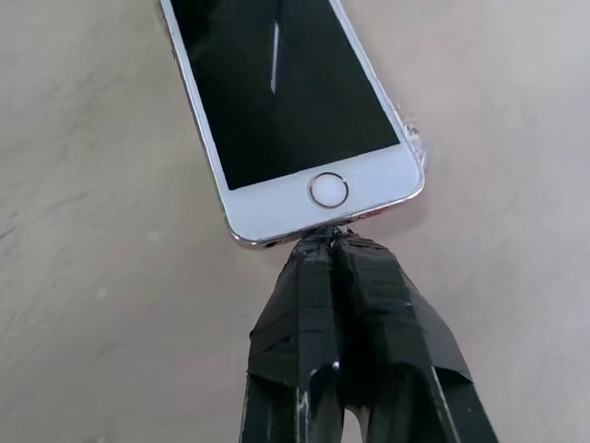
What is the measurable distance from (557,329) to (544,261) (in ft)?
0.064

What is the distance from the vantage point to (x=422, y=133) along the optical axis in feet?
0.385

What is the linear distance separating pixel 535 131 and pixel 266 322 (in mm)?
110

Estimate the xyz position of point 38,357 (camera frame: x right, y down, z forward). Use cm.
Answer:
(-7.2, 3.8, 10.5)

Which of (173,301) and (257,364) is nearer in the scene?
(257,364)

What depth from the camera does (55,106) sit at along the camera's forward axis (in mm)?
122

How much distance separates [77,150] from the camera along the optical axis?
0.118 meters

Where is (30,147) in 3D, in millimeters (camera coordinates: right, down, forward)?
(-85, -24, 118)

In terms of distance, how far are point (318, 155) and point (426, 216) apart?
0.123 feet

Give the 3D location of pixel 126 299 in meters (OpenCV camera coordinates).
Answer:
(-0.049, 0.023, 0.109)

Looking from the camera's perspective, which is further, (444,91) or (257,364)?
(444,91)

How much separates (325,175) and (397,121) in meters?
0.030

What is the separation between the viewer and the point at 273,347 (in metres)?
0.061

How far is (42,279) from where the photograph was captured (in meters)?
0.109

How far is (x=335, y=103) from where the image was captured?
0.382 ft

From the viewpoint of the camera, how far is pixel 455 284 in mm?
111

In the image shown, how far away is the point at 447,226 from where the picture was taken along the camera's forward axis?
0.373 feet

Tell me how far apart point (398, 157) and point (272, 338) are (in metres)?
0.074

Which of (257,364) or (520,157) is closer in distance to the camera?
(257,364)

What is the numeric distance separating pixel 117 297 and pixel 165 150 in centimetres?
4.6

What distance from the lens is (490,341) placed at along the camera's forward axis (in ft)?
0.354
